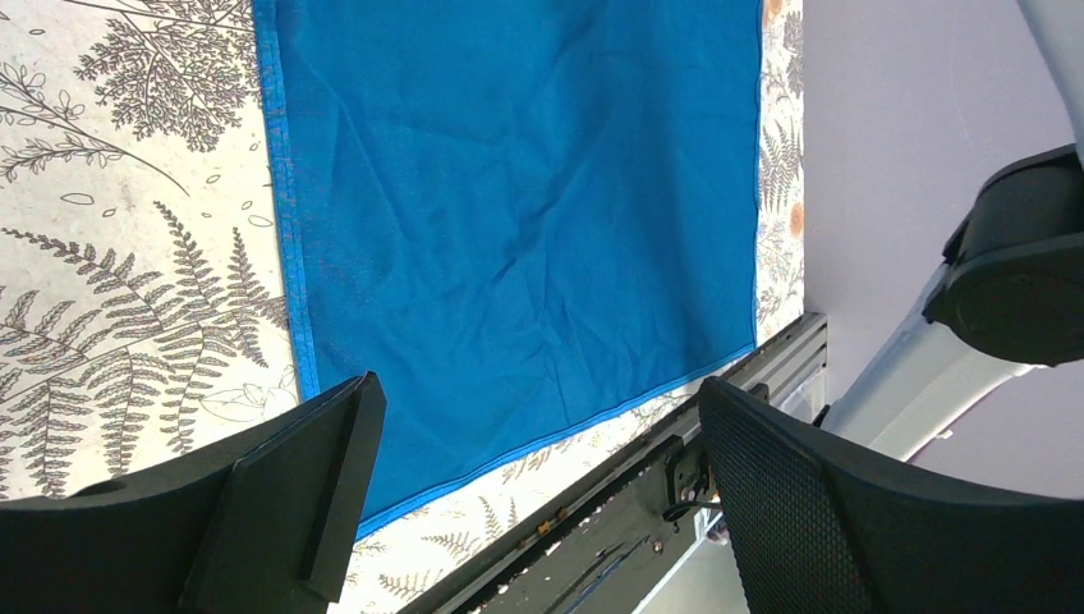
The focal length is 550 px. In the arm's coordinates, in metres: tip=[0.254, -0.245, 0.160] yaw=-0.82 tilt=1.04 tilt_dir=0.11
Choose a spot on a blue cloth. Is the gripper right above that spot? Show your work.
Blue cloth: at (513, 137)
Spot straight below the gripper: (307, 328)
Error right in the picture ≈ 0.125 m
Error up in the picture ≈ 0.103 m
Picture right, in the arm's axes = (cos(yaw), sin(yaw)) = (cos(-0.82), sin(-0.82)) = (0.682, -0.731)
Picture up, in the arm's axes = (-sin(yaw), cos(yaw)) = (0.731, 0.682)
Move = error right · picture right + error up · picture up = 0.125 · (0.682, -0.731) + 0.103 · (0.731, 0.682) = (0.161, -0.021) m
Goal = tip + move = (0.254, -0.245) + (0.161, -0.021) = (0.415, -0.266) m
Distance to move = √(0.161² + (-0.021)²) = 0.162 m
Lined up (within 0.02 m)? 0.162 ≥ 0.02, so no
